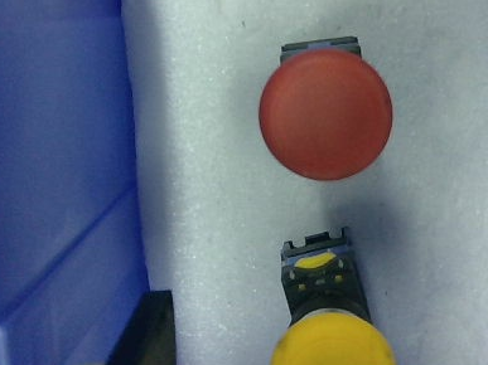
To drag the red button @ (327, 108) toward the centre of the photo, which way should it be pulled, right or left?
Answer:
left
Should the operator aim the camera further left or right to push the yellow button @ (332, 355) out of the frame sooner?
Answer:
left
